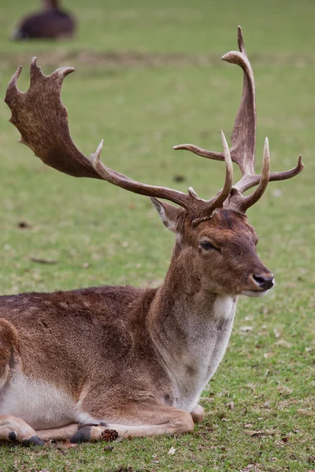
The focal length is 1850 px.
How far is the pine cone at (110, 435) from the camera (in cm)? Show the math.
Endpoints: (101, 435), (118, 435)
Actual span: about 12.0 cm
Apparent span = 118 - 101 = 17 px
Distance = focal length * actual span / apparent span = 1850 * 12.0 / 17 = 1305.9 cm
